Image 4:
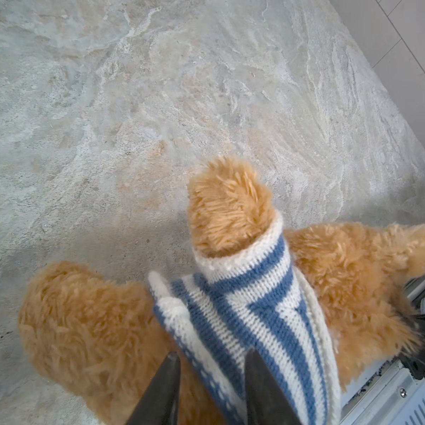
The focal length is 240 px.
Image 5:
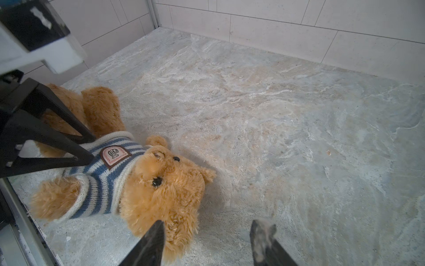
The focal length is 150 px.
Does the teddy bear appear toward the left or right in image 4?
right

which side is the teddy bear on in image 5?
left

